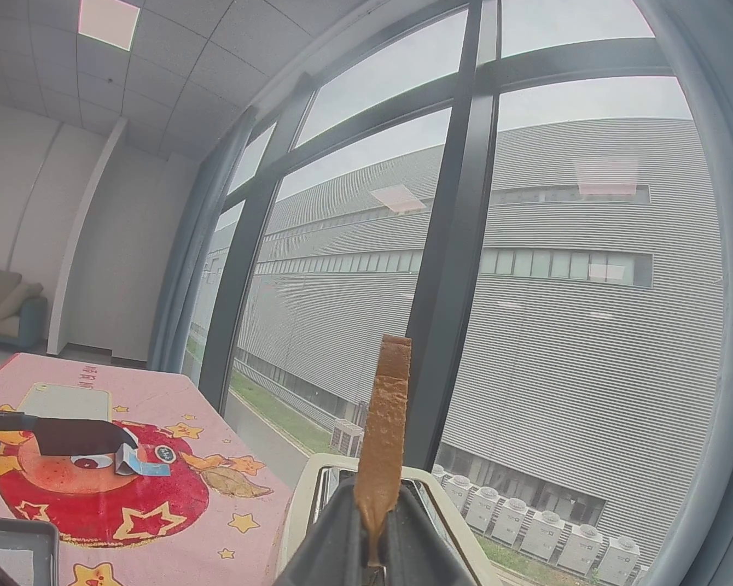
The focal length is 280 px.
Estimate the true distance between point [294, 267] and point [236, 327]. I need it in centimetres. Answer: My estimate is 64.0 cm.
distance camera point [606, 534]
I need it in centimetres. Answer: 30.3 cm or so.
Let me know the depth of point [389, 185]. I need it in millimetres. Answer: Maybe 1042 mm.
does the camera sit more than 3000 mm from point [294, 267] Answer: no
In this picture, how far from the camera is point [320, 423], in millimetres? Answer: Maybe 941 mm.
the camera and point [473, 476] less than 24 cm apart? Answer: no
